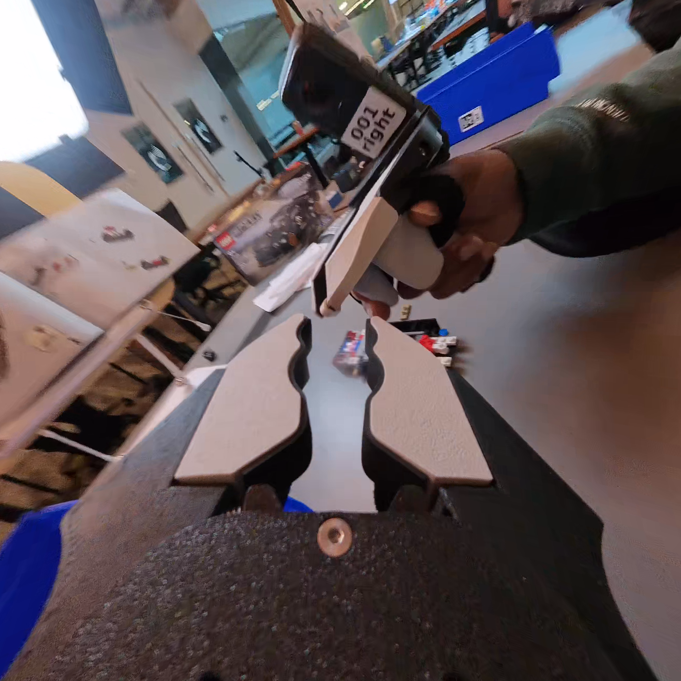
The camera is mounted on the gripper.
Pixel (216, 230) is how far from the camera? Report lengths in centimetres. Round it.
60 centimetres.
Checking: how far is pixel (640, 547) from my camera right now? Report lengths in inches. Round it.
5 inches.
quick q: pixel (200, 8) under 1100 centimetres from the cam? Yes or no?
Yes.
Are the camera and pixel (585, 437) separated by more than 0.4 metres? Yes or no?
No.
